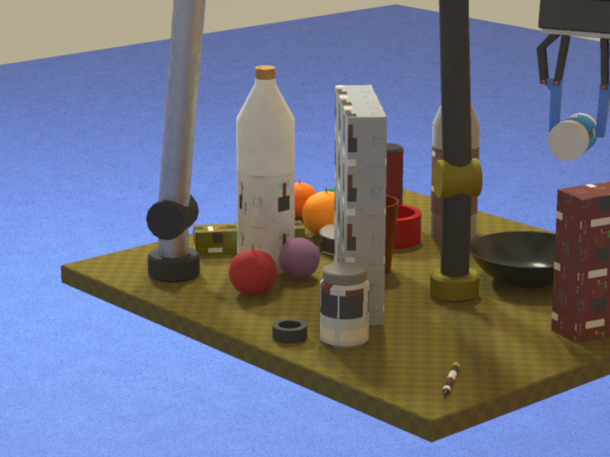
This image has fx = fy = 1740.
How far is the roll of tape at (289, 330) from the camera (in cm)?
240.5
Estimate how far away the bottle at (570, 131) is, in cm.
192.3
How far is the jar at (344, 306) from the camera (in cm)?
234.7
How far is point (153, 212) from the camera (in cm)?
258.1
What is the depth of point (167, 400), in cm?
386.0
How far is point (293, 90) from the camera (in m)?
6.920
